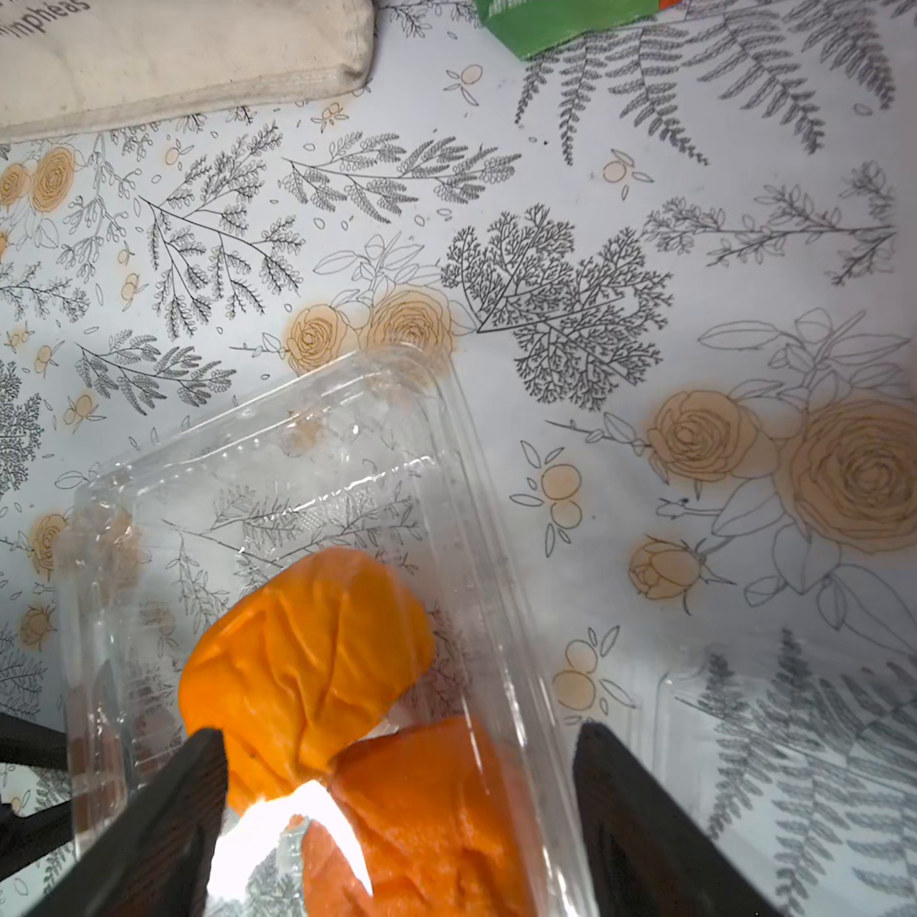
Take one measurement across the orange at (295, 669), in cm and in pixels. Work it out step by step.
Actual size ≈ 5.1 cm
Edges: (236, 603), (357, 739)
Apparent size = √((357 - 236)² + (739 - 603)²) = 182 px
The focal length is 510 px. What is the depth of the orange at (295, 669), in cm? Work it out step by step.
Depth = focal length × actual size / apparent size = 510 × 5.1 / 182 = 14.3 cm
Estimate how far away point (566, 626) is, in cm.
16.5
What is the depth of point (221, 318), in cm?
24.1
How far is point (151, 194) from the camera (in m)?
0.274
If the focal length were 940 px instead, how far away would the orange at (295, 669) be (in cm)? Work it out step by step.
Depth = focal length × actual size / apparent size = 940 × 5.1 / 182 = 26.3 cm
